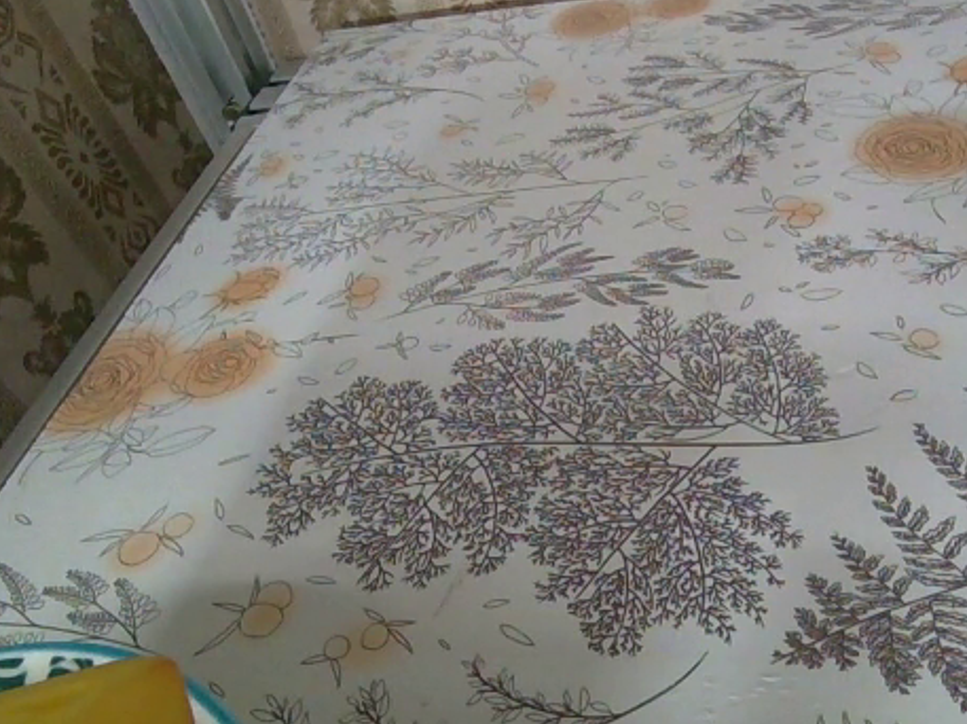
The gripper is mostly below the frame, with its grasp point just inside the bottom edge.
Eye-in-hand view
From the viewpoint of this photo, the floral table cloth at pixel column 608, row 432 is 9 inches away.
